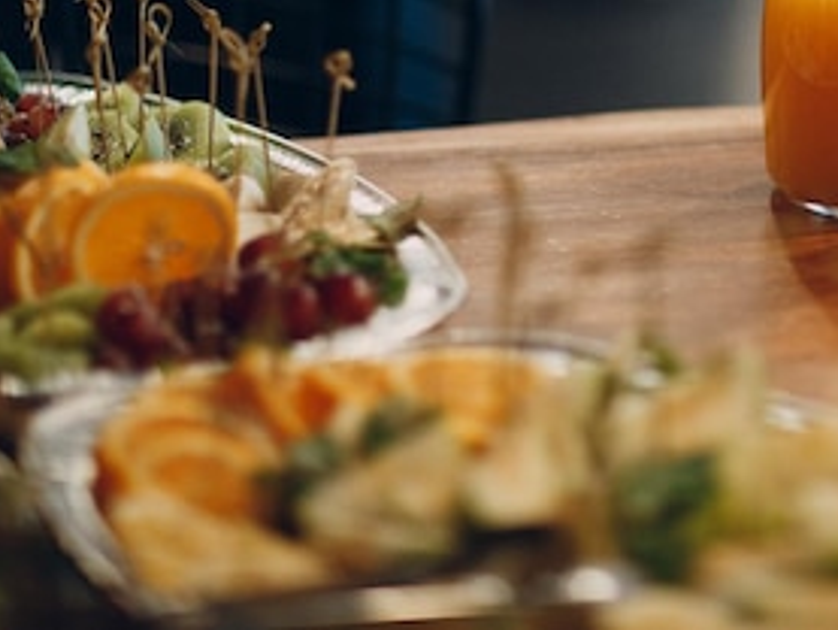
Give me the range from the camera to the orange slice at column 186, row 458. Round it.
1.4 m

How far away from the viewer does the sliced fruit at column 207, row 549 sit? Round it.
1.3 m

